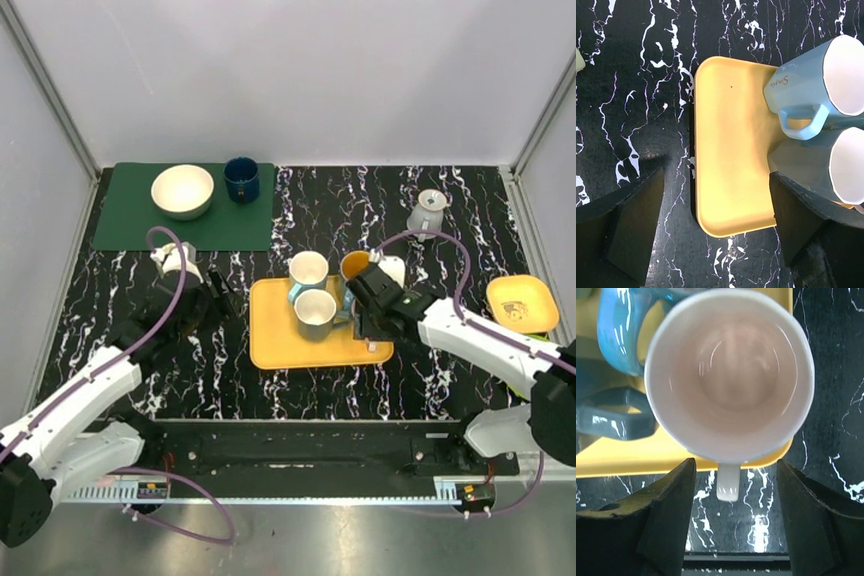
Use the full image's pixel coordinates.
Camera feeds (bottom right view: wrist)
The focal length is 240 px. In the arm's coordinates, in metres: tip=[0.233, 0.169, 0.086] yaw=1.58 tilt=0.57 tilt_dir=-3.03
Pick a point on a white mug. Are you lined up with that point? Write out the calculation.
White mug: at (729, 372)
Where the gripper would land: (735, 465)
Gap right in the image: about -0.011 m
Gap up in the image: about 0.054 m
Image right, in the arm's axes = (cos(yaw), sin(yaw)) = (cos(1.58), sin(1.58)) = (-0.009, 1.000)
Image up, in the arm's axes = (-sin(yaw), cos(yaw)) = (-1.000, -0.009)
Move = gap right * image right + gap up * image up = -0.011 * (-0.009, 1.000) + 0.054 * (-1.000, -0.009) = (-0.054, -0.011) m
Target = tip + move = (0.233, 0.169) + (-0.054, -0.011) = (0.179, 0.158) m
Distance to move = sqrt((-0.054)^2 + (-0.011)^2) = 0.055 m
Lined up (within 0.02 m)? 0.055 >= 0.02, so no
